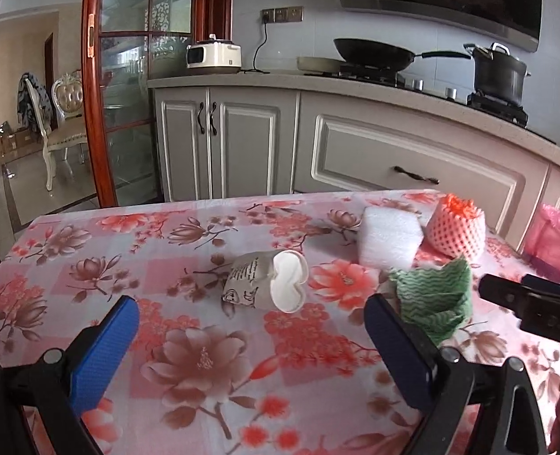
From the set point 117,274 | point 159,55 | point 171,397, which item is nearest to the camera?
point 171,397

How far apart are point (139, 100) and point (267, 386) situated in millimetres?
1515

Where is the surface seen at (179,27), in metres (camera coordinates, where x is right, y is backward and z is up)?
(-0.553, -1.211, 1.169)

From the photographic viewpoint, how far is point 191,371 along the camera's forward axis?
0.180m

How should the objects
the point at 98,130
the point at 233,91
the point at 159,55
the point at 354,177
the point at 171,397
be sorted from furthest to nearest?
the point at 159,55, the point at 98,130, the point at 233,91, the point at 354,177, the point at 171,397

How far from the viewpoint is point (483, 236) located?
31.0cm

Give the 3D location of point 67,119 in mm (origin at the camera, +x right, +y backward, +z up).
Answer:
(-2572, -2424, 1339)

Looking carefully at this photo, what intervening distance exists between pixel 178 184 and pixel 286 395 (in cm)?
124.2

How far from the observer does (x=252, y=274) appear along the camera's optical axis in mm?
219

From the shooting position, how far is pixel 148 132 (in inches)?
51.52

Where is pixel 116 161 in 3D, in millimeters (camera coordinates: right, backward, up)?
(-846, -1225, 344)

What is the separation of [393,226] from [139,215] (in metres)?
0.344

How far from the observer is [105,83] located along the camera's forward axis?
1002mm

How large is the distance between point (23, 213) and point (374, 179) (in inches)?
98.77

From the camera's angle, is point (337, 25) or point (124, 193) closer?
point (337, 25)

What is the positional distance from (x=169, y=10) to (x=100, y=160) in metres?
0.946

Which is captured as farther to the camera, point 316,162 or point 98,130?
point 98,130

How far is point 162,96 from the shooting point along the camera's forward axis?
1071 mm

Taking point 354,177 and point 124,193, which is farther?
point 124,193

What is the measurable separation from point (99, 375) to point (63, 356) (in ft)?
0.048

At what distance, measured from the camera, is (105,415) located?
0.428 ft

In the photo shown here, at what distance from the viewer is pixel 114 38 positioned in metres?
0.923

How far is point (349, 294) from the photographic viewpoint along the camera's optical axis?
0.876ft
